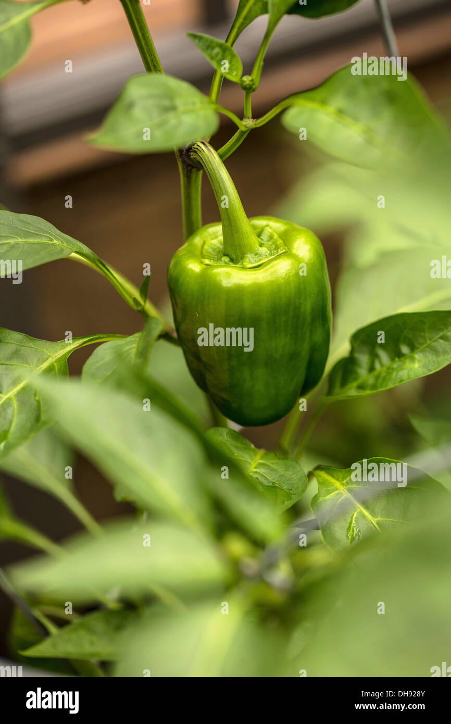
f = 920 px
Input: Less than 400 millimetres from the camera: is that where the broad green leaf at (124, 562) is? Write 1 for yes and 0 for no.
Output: 1
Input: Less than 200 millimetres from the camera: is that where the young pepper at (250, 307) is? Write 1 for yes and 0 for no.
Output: 0
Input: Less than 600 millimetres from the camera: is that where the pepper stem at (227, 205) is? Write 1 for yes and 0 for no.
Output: 1
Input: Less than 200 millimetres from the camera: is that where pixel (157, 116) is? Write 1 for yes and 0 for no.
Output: 0
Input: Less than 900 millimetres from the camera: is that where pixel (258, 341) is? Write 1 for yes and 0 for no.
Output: 1
